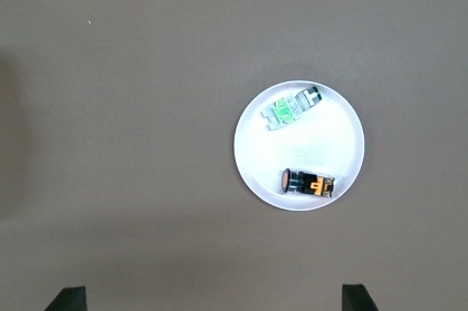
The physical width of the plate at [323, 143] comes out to 18.5 cm.
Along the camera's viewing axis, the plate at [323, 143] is 62.6 cm out.
